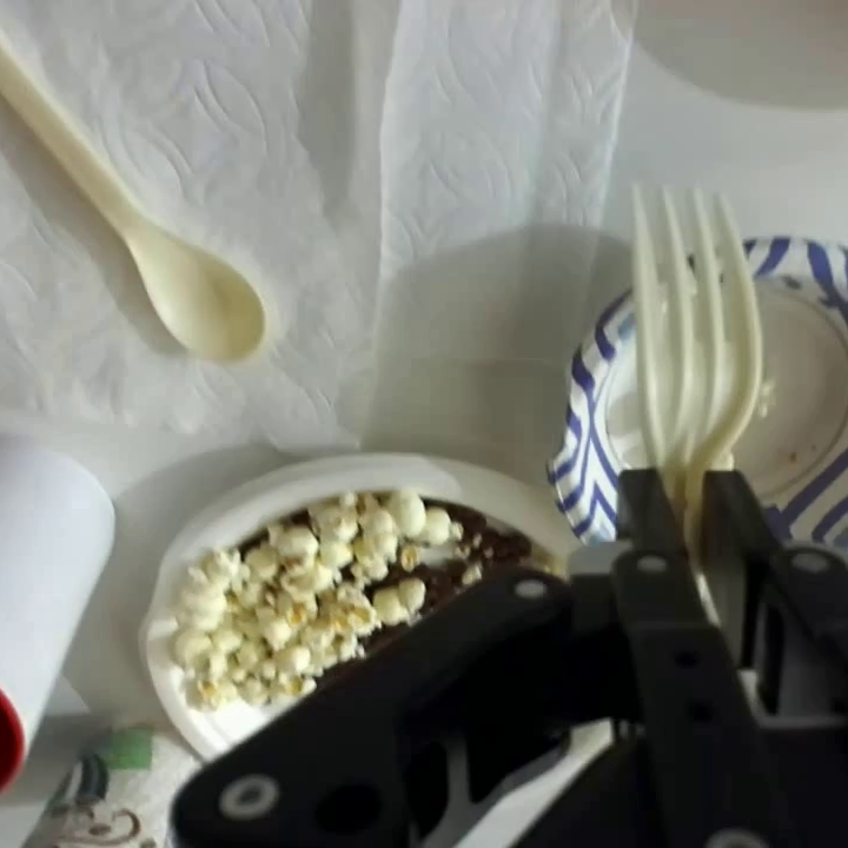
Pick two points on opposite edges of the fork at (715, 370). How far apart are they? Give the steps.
Physical size ≈ 2.5 cm
Opposite edges: (636, 374), (763, 369)
Size in the image = √((763 - 636)² + (374 - 369)²) = 127 px
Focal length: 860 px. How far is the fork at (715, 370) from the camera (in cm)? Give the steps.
Depth = focal length × physical size / size in the image = 860 × 2.5 / 127 = 16.9 cm
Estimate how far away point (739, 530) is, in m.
0.14
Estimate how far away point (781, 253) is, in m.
0.29
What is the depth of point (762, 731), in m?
0.09
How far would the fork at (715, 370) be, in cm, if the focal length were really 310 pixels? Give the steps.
Depth = focal length × physical size / size in the image = 310 × 2.5 / 127 = 6.1 cm
